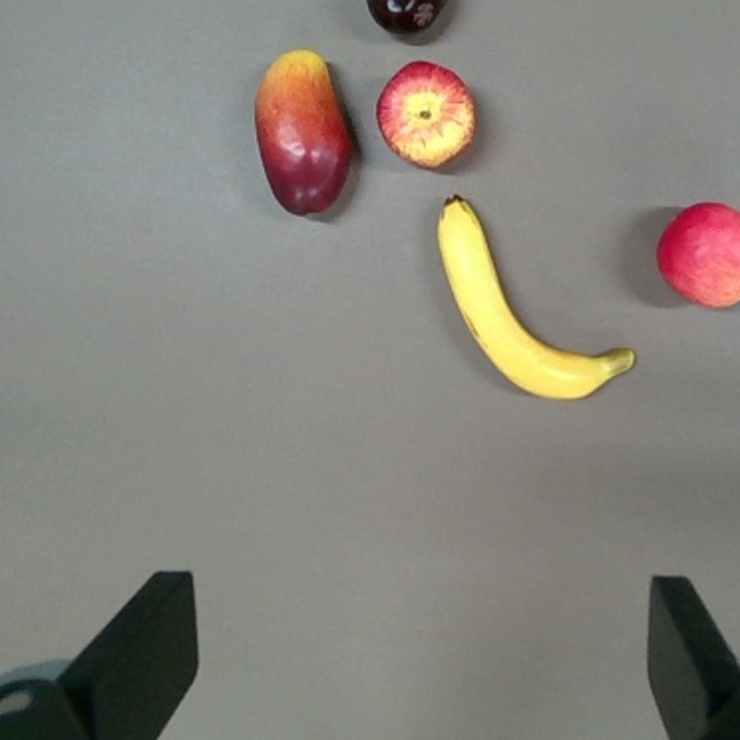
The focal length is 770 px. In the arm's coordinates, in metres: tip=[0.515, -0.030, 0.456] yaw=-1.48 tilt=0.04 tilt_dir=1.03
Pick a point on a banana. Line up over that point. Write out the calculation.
Banana: at (546, 370)
Where the gripper would land: (478, 365)
Error right in the picture ≈ 0.052 m
Error up in the picture ≈ -0.001 m
Picture right, in the arm's axes = (cos(yaw), sin(yaw)) = (cos(-1.48), sin(-1.48)) = (0.091, -0.996)
Picture up, in the arm's axes = (-sin(yaw), cos(yaw)) = (0.996, 0.091)
Move = error right · picture right + error up · picture up = 0.052 · (0.091, -0.996) + (-0.001) · (0.996, 0.091) = (0.004, -0.052) m
Target = tip + move = (0.515, -0.030) + (0.004, -0.052) = (0.519, -0.082) m
Length of the move = √(0.004² + (-0.052)²) = 0.052 m
Lined up before the move (within 0.02 m)? 0.052 ≥ 0.02, so no
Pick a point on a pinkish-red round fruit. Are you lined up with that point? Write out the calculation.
Pinkish-red round fruit: at (713, 251)
Where the gripper would land: (478, 365)
Error right in the picture ≈ 0.168 m
Error up in the picture ≈ 0.086 m
Picture right, in the arm's axes = (cos(yaw), sin(yaw)) = (cos(-1.48), sin(-1.48)) = (0.091, -0.996)
Picture up, in the arm's axes = (-sin(yaw), cos(yaw)) = (0.996, 0.091)
Move = error right · picture right + error up · picture up = 0.168 · (0.091, -0.996) + 0.086 · (0.996, 0.091) = (0.101, -0.160) m
Target = tip + move = (0.515, -0.030) + (0.101, -0.160) = (0.616, -0.190) m
Length of the move = √(0.101² + (-0.160)²) = 0.189 m
Lined up (within 0.02 m)? 0.189 ≥ 0.02, so no
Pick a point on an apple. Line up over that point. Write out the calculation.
Apple: at (426, 112)
Where the gripper would land: (478, 365)
Error right in the picture ≈ -0.032 m
Error up in the picture ≈ 0.190 m
Picture right, in the arm's axes = (cos(yaw), sin(yaw)) = (cos(-1.48), sin(-1.48)) = (0.091, -0.996)
Picture up, in the arm's axes = (-sin(yaw), cos(yaw)) = (0.996, 0.091)
Move = error right · picture right + error up · picture up = -0.032 · (0.091, -0.996) + 0.190 · (0.996, 0.091) = (0.186, 0.049) m
Target = tip + move = (0.515, -0.030) + (0.186, 0.049) = (0.701, 0.019) m
Length of the move = √(0.186² + 0.049²) = 0.192 m
Lined up before the move (within 0.02 m)? 0.192 ≥ 0.02, so no
